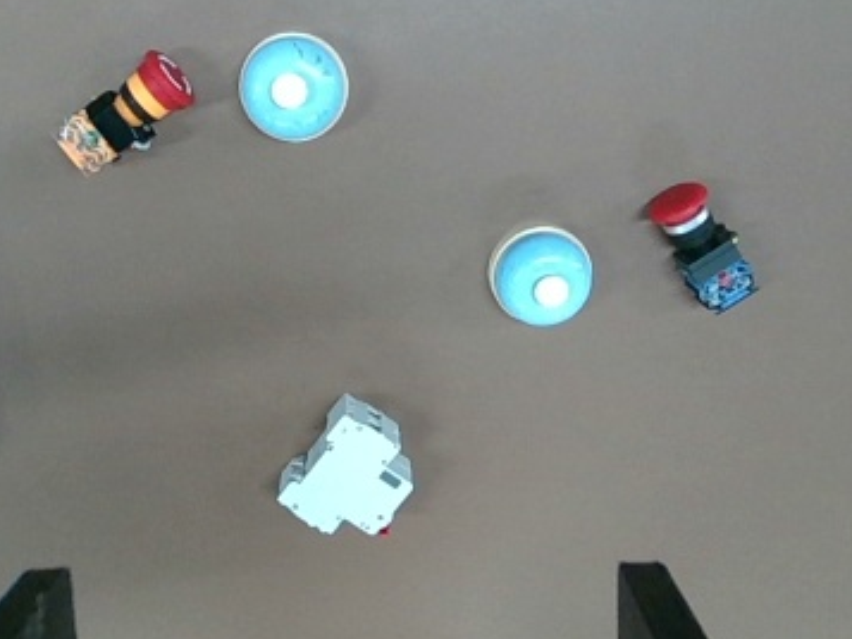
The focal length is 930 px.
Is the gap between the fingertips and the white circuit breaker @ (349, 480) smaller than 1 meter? Yep
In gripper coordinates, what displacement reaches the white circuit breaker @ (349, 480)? Left: 2.1 cm, down: 13.4 cm, forward: 40.3 cm
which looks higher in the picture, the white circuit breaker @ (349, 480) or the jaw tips The white circuit breaker @ (349, 480)
